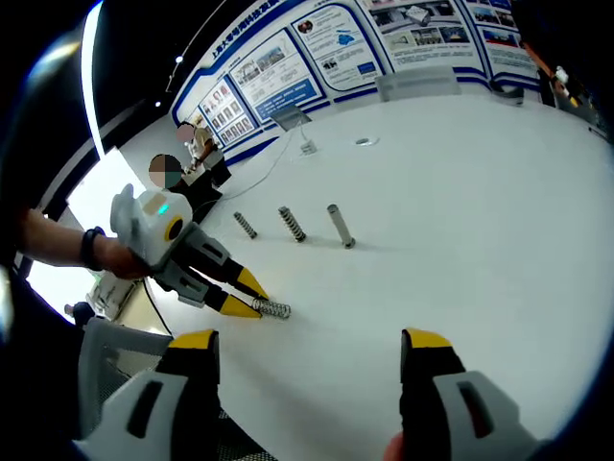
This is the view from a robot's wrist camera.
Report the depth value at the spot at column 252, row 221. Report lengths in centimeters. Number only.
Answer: 41.2
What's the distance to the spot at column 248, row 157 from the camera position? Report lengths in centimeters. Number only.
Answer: 330.0
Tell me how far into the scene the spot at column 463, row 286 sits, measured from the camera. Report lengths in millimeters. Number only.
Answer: 138
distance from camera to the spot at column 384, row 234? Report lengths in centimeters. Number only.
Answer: 22.7
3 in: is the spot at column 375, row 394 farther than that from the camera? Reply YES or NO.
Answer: YES
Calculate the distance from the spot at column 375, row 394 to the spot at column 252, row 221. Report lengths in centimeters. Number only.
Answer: 37.7
